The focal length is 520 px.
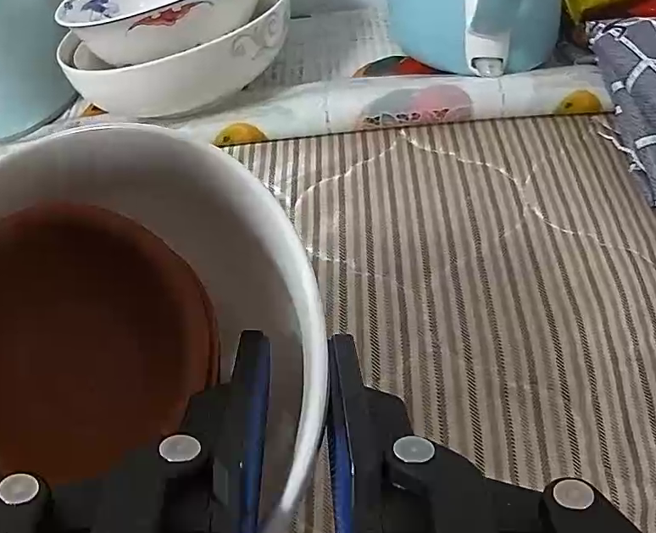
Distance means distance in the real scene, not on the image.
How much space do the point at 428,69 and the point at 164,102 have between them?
0.208 meters

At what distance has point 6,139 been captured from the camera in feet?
1.349

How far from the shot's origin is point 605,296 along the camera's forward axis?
10.40 inches

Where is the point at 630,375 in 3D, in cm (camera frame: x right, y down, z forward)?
(15.9, 6.1, 23.8)

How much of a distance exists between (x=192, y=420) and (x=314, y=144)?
0.296 metres

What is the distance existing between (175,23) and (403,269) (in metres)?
0.218

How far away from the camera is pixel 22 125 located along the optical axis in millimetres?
408

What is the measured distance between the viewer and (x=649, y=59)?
0.903 ft

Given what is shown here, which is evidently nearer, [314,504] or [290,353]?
[290,353]

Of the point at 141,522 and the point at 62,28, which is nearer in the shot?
the point at 141,522

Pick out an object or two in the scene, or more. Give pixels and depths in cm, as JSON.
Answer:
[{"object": "striped quilt", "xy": [583, 316], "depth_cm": 26.0}]

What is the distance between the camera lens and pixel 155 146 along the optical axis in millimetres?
120

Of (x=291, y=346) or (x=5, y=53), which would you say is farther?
(x=5, y=53)

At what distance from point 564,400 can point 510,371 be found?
33 mm

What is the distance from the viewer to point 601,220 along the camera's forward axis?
0.296 meters

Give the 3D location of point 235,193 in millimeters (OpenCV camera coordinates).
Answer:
(-21, -16, 114)

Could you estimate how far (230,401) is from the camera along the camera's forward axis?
0.303ft

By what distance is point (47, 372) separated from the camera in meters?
0.117
